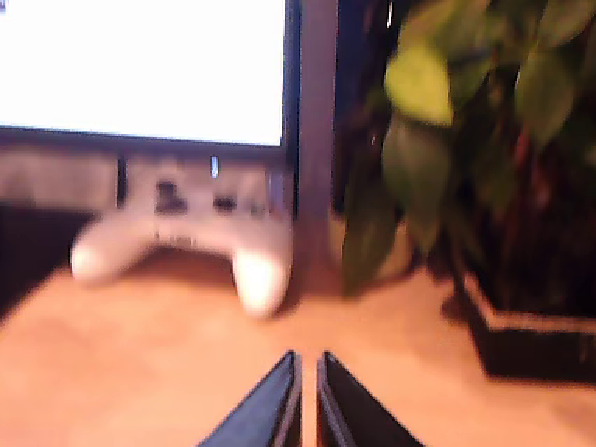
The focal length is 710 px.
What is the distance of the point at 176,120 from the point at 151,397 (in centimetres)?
15.3

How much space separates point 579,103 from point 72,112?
28.4 cm

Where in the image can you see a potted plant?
(567, 130)

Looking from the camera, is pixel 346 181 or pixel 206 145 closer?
pixel 206 145

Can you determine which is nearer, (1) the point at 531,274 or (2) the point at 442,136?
(2) the point at 442,136

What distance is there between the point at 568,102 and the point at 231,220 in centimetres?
23.8

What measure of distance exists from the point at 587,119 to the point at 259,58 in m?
0.176

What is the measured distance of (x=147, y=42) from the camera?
15.02 inches

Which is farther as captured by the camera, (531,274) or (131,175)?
(131,175)

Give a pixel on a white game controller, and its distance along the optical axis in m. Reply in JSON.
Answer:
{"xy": [189, 239], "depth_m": 0.482}

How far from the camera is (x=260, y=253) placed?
45.9cm

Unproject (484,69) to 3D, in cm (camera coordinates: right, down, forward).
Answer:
(9.0, -7.4, 34.1)

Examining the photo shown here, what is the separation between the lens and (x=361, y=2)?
488 millimetres

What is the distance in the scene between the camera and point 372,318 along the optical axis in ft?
1.509

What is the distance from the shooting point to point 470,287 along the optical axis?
418mm

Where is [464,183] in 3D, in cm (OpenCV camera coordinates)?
(10.1, -2.5, 42.8)

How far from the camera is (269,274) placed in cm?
45.2

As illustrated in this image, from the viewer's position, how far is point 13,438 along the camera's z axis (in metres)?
0.354

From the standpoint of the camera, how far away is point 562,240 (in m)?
0.445
